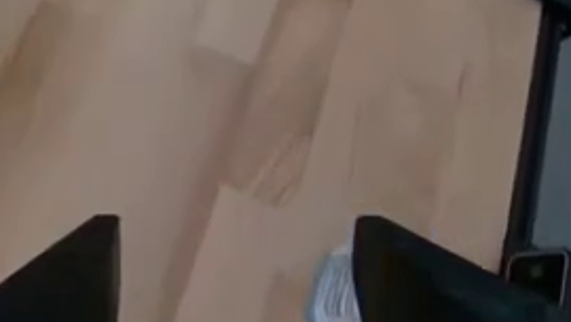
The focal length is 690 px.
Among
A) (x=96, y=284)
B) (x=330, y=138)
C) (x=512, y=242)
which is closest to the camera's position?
(x=96, y=284)

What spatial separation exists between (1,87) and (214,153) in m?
0.129

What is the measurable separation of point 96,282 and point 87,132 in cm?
30.8

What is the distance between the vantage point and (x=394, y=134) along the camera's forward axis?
0.469 meters

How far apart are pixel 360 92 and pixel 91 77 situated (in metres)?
0.180

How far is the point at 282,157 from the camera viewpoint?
0.427 meters

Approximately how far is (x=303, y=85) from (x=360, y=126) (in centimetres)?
4.6

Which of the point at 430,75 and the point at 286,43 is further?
the point at 430,75

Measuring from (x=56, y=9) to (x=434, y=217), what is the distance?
0.273 m

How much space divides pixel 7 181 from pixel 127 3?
13.3 cm

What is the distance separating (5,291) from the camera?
0.073 meters

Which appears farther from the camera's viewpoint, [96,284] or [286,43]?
[286,43]

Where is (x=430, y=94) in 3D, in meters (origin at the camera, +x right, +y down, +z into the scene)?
(0.098, -0.047, 0.492)

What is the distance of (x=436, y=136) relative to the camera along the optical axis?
48.4 cm

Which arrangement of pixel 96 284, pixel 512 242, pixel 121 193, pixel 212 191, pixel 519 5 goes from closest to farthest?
1. pixel 96 284
2. pixel 121 193
3. pixel 212 191
4. pixel 512 242
5. pixel 519 5

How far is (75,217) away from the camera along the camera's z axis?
0.362 metres

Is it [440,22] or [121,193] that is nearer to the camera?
[121,193]

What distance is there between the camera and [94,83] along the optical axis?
38.5 cm

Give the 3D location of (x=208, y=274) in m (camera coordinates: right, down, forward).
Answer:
(-0.044, 0.064, 0.388)

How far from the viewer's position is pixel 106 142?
38.0 centimetres

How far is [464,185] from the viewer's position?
0.484 m

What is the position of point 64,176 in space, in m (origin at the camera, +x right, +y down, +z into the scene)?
(-0.122, 0.009, 0.365)

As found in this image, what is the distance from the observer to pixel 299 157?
43.3cm
